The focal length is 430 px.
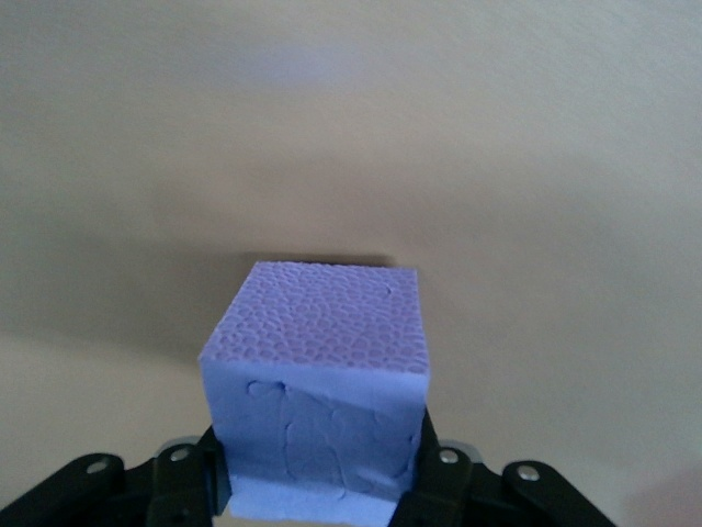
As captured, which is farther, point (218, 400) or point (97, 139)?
point (97, 139)

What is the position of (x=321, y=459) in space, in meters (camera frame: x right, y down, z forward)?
(-0.009, 0.054, 0.120)

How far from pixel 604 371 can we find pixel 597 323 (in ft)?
0.101

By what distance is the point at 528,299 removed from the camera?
6.87 inches

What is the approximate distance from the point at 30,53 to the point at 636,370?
264mm

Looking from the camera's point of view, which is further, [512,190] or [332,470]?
[512,190]

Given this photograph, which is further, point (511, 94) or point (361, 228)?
point (361, 228)

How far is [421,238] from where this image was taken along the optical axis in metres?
0.160

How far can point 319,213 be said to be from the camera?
15.5 centimetres

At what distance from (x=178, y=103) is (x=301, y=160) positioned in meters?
0.043

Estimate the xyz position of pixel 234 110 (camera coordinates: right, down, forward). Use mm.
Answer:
(-39, -51, 137)

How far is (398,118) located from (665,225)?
0.109 metres

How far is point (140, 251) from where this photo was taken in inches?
6.39

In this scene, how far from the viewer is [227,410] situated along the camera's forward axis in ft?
0.374

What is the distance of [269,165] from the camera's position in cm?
14.6

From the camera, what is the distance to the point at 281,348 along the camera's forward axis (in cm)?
11.2

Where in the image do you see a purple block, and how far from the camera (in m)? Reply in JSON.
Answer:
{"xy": [318, 352], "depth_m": 0.111}

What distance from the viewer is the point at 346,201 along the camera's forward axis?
153 mm
